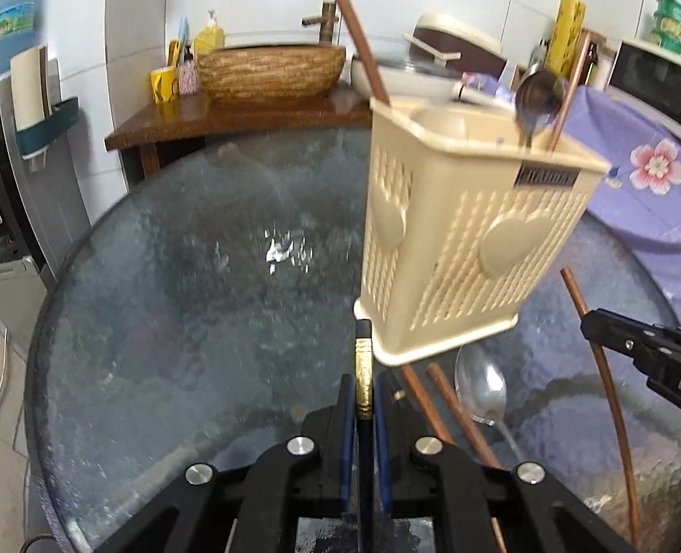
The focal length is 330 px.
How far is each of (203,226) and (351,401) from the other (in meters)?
0.294

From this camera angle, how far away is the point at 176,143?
0.724 meters

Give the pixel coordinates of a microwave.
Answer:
(662, 79)

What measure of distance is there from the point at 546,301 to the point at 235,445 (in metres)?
0.300

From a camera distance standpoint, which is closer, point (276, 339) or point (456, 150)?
point (456, 150)

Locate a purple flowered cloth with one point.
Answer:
[678, 203]

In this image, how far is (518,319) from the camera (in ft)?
0.855

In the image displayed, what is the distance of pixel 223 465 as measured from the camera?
0.532 ft

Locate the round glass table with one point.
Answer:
(178,322)

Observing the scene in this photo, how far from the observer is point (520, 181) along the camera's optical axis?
0.134m

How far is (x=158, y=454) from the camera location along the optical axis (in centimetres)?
16.0

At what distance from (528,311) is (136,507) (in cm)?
34.5

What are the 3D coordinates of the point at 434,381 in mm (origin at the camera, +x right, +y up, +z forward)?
(64, -72, 212)

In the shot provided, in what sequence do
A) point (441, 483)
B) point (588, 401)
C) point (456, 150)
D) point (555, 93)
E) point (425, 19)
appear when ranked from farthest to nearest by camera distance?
point (425, 19) → point (588, 401) → point (555, 93) → point (456, 150) → point (441, 483)

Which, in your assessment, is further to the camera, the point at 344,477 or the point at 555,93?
the point at 555,93

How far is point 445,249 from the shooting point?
0.153m

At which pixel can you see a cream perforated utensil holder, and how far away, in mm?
(468, 246), 157 mm

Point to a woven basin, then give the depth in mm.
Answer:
(270, 69), 604 mm

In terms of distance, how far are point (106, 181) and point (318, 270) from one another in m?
0.813

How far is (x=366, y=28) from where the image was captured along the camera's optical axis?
2.905 feet

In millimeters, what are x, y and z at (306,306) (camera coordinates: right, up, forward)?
(-27, -23, 258)

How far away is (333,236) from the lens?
0.330m

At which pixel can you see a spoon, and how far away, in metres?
(480, 392), 0.193 metres
